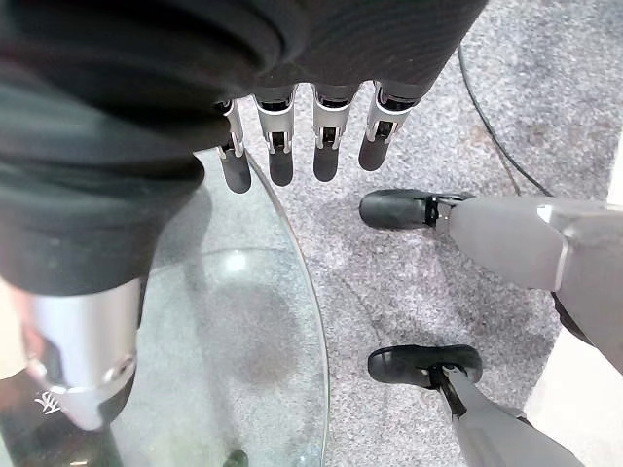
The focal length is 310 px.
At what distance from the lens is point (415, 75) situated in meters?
0.077

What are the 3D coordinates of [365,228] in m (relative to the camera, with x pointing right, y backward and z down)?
(0.128, -0.566, -0.041)

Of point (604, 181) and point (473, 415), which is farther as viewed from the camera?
point (604, 181)

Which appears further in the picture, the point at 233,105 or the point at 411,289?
the point at 411,289

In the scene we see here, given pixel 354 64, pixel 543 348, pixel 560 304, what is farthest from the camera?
pixel 543 348

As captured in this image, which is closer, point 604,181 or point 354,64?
point 354,64

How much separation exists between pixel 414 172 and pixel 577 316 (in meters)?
0.376

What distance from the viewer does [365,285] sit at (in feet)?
1.916

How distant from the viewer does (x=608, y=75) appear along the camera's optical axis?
1.532ft

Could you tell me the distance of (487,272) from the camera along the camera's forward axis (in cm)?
54.8

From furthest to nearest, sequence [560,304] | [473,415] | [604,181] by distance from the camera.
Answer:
[604,181], [473,415], [560,304]

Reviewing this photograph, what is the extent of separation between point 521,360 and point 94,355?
2.266 feet

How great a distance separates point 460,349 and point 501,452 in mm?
251

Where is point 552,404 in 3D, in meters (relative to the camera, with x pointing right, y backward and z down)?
(0.475, -0.571, 0.284)

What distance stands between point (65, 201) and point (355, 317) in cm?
58.9

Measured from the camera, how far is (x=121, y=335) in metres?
0.062

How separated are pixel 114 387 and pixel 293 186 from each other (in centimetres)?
53.2

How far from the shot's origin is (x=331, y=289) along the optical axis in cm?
59.7

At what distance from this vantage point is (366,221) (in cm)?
55.2

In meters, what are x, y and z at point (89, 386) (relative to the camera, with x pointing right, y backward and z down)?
(-0.040, -0.060, 0.026)

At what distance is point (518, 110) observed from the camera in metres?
0.491

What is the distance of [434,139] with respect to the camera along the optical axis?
0.519m

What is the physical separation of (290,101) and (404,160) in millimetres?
466
